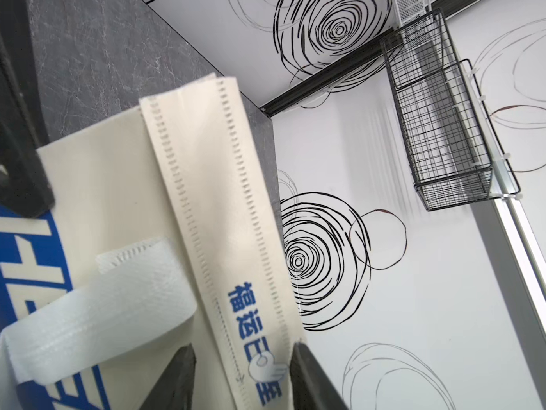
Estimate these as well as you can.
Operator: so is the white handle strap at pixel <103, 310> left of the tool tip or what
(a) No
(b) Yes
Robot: (b) Yes
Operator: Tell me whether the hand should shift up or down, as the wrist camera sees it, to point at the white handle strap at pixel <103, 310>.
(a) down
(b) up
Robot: (b) up
